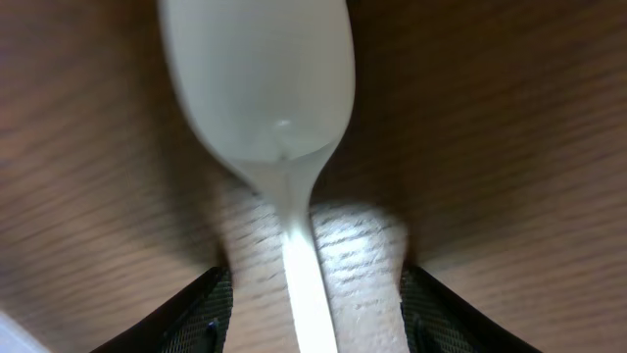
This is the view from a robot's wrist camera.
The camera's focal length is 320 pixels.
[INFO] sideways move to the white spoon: left by 10 mm
